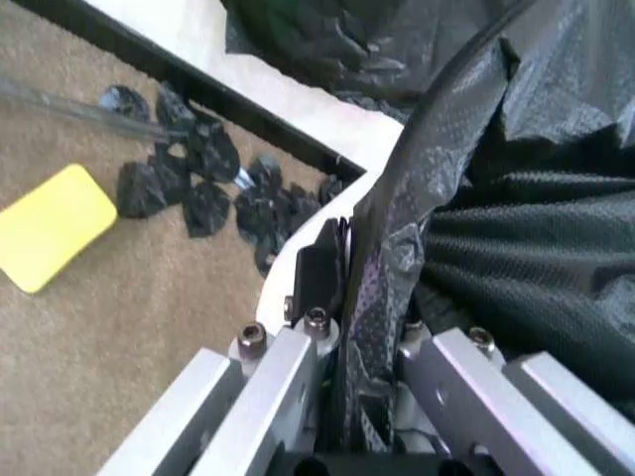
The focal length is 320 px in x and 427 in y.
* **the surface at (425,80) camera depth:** 39.1 cm
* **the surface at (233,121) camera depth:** 55.1 cm
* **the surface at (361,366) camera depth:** 8.4 cm
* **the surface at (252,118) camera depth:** 55.2 cm
